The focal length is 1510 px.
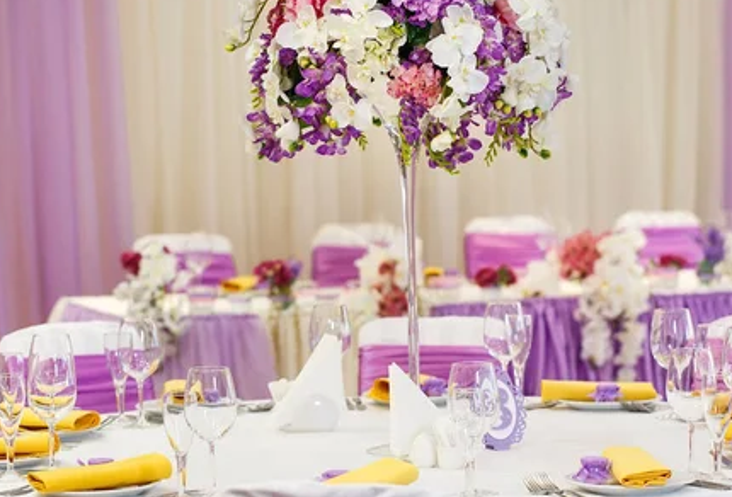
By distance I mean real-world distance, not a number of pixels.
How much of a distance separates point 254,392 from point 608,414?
99.0 inches

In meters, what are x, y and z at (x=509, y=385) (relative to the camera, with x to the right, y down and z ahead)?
(0.27, 0.26, 2.84)

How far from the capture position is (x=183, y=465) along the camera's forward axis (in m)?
2.41

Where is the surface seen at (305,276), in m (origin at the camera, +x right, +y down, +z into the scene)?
(-0.32, 0.15, 7.92)

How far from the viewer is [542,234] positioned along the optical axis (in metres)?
6.68

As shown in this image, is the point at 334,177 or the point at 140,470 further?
the point at 334,177

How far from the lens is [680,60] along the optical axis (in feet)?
28.1

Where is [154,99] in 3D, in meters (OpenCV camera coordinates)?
(-1.09, -0.77, 7.79)

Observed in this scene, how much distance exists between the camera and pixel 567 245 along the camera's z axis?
546 centimetres

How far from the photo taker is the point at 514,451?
2.81 metres

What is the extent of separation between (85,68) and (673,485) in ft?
17.1

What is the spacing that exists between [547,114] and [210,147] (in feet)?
16.4

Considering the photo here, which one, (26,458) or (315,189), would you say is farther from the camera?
(315,189)

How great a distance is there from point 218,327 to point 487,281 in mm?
1035

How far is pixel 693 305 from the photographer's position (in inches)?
220

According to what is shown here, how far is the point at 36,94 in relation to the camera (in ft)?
22.8

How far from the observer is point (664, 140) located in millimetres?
8639

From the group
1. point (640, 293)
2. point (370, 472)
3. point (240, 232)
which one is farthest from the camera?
point (240, 232)

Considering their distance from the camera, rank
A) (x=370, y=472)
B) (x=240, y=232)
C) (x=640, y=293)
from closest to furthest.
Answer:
(x=370, y=472) → (x=640, y=293) → (x=240, y=232)

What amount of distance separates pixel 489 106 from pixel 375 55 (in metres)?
0.26

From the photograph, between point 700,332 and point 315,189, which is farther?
point 315,189

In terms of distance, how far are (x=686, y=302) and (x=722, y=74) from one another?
328 centimetres

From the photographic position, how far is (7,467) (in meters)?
2.68
